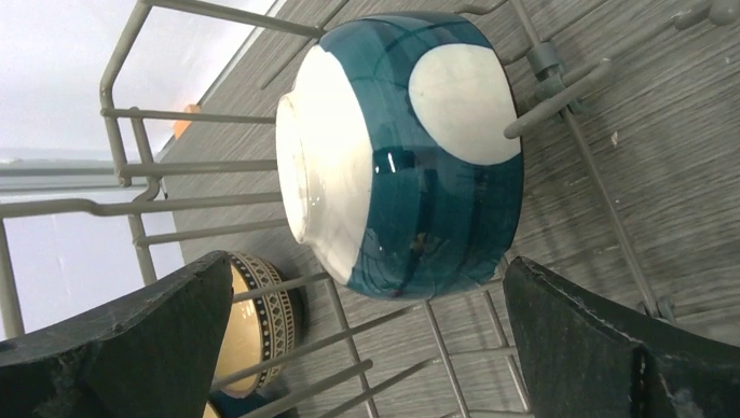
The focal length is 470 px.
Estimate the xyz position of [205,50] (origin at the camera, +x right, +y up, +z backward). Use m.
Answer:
(-0.154, 0.149, -0.438)

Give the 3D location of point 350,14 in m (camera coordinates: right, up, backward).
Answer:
(-0.013, 0.134, -0.321)

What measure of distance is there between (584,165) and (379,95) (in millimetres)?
124

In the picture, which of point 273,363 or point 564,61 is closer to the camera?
point 564,61

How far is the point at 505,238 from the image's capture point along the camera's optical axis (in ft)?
0.496

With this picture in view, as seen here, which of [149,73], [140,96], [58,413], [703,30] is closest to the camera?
[58,413]

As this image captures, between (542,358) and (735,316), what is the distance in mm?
118

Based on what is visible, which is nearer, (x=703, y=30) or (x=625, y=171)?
(x=703, y=30)

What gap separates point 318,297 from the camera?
1.204ft

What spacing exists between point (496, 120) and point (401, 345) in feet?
0.671

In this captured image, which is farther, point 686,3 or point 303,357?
point 303,357

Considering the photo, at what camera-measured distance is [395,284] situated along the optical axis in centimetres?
15.5

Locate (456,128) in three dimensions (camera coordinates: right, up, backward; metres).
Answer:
(0.026, 0.024, -0.139)

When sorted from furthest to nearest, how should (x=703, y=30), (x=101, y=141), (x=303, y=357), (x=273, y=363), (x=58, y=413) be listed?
(x=101, y=141), (x=303, y=357), (x=273, y=363), (x=703, y=30), (x=58, y=413)

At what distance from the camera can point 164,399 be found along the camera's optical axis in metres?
0.103

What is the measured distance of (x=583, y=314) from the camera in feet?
0.313

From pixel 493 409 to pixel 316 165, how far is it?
0.189 m

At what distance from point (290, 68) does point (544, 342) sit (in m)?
0.316

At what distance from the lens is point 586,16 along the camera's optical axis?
0.689 ft

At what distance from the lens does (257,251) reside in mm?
422

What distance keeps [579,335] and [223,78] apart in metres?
0.450

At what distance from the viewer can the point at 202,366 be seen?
0.408ft

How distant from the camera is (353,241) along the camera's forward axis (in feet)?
0.501
